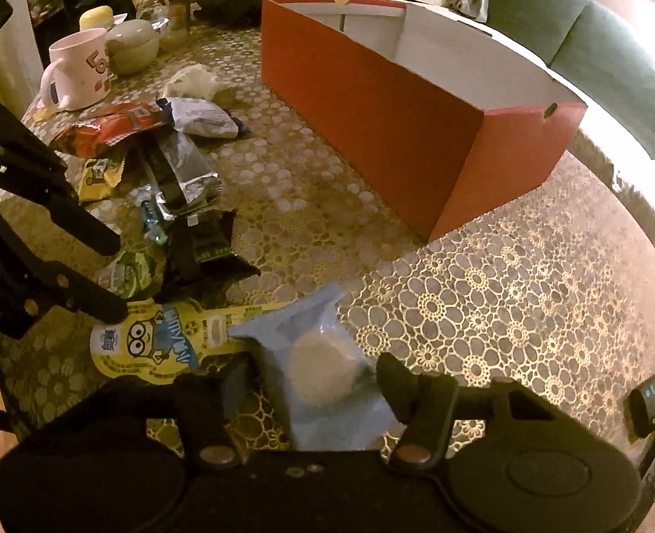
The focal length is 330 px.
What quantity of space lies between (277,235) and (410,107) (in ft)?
0.388

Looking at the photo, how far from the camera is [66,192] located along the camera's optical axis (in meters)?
0.151

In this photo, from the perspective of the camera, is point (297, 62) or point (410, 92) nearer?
point (410, 92)

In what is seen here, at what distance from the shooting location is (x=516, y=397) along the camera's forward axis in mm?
75

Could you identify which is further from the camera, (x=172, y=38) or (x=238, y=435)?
(x=172, y=38)

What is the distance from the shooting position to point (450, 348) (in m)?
0.187

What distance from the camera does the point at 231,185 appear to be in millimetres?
243

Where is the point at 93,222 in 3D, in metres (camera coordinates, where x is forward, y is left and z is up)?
(0.168, 0.145, 0.029)

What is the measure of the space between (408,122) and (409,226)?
3.09 inches

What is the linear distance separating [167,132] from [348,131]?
0.151 meters

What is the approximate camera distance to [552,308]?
0.212 metres

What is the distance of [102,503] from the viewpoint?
0.034m

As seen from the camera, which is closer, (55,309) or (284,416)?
(284,416)

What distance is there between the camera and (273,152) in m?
0.271

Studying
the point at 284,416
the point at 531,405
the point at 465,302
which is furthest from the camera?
the point at 465,302

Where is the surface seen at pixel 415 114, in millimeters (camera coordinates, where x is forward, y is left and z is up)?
(175, -51, 88)

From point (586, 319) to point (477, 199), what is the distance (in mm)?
138

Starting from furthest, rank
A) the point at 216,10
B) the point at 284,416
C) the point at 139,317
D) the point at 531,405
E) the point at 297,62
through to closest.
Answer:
the point at 216,10
the point at 297,62
the point at 139,317
the point at 284,416
the point at 531,405

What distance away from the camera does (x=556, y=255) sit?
0.245m

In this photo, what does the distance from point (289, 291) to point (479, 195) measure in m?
0.149

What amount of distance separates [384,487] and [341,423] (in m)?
0.103

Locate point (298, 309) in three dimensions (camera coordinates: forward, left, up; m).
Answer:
(0.162, 0.014, -0.021)

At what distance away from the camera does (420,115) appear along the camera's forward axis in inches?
6.80
